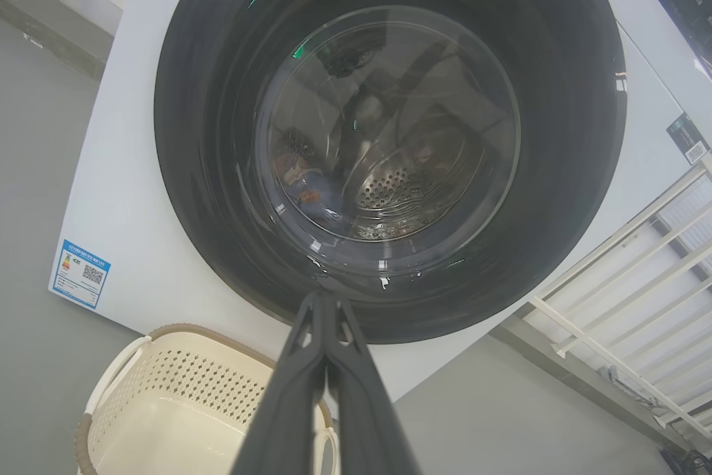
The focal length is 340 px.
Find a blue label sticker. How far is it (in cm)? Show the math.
Pixel: (82, 271)
Endpoints: (59, 264), (103, 285)
Apparent span = √((103 − 59)² + (285 − 264)²) = 49 px
Physical span ≈ 6.5 cm
Distance from the camera = focal length × physical span ÷ apparent span = 340 × 6.5 ÷ 49 = 45.1 cm
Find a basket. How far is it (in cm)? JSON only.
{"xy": [180, 387], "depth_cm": 47.7}
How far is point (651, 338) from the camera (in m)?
1.43
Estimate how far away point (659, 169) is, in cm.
35.8
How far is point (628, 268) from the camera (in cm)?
125.8
